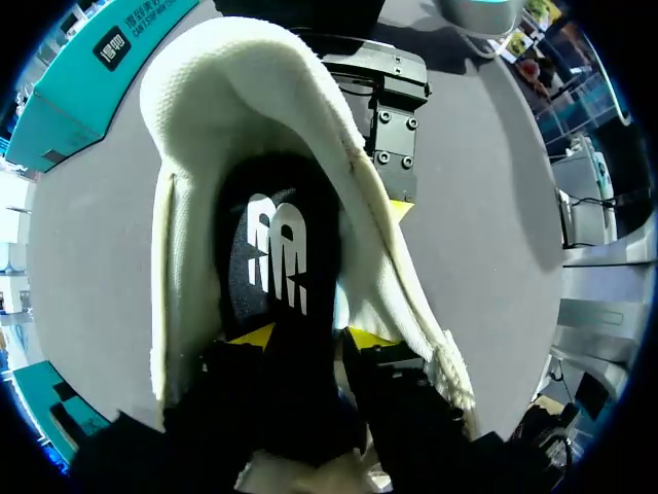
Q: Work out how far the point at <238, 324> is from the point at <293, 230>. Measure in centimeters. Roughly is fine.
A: 6 cm
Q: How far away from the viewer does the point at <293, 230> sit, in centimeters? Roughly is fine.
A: 11 cm
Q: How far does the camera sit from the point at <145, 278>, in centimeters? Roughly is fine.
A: 13 cm
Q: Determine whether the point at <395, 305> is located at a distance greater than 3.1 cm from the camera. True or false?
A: true
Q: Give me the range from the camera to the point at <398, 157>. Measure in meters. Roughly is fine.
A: 0.09 m
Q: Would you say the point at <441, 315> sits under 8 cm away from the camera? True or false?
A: false
